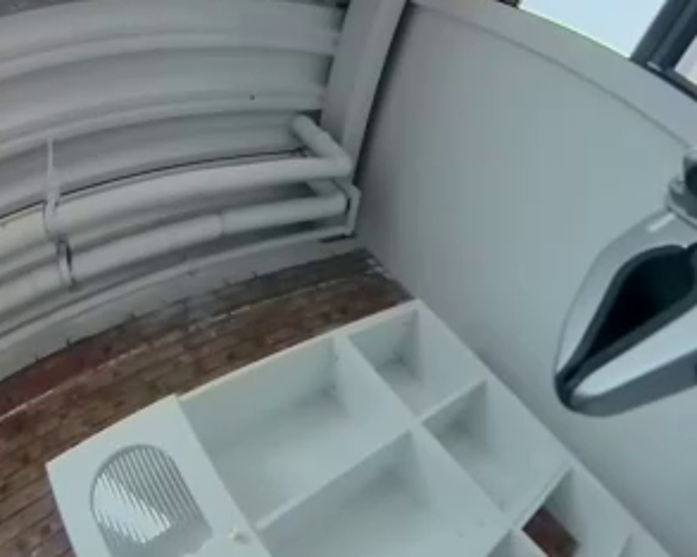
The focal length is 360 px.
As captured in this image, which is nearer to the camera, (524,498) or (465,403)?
(524,498)

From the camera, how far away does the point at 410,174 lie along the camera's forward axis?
1.46m

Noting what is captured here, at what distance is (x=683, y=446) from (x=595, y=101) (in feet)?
3.28

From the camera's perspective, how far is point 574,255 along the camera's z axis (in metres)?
0.91

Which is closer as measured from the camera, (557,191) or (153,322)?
(557,191)

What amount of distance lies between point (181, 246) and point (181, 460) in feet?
2.49

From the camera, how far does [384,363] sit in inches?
46.58

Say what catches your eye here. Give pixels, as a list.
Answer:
- cabinet (327, 477)

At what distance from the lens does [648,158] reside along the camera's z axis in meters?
0.71

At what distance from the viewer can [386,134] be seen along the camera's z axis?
5.081 ft

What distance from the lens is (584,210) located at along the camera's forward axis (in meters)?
0.88

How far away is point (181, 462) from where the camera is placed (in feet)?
2.12

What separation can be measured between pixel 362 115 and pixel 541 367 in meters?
1.20

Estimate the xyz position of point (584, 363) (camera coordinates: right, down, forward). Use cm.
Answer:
(10.2, 3.3, 13.2)

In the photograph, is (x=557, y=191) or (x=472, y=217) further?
(x=472, y=217)

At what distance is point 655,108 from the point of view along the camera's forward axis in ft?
2.24

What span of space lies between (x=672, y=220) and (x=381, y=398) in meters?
0.78

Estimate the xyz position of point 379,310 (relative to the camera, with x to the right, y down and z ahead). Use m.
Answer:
(0.122, 0.128, 1.498)
